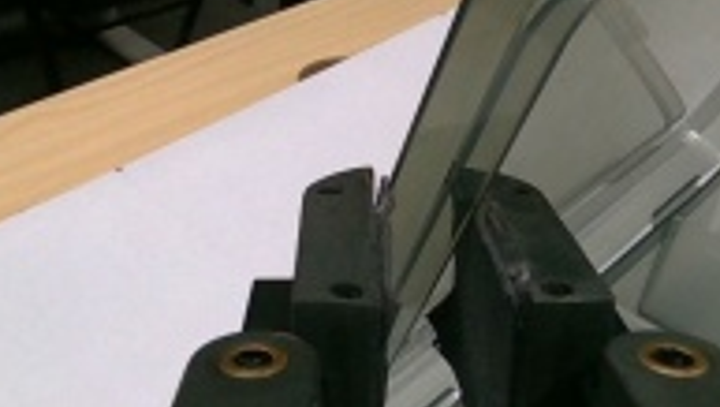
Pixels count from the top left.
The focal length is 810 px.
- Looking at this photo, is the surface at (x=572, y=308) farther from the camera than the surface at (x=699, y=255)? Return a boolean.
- false
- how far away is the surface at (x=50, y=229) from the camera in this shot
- 0.293 m
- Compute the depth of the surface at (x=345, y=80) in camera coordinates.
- 0.382 m
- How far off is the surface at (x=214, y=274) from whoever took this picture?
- 0.278 m
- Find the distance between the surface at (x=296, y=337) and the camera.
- 0.077 m
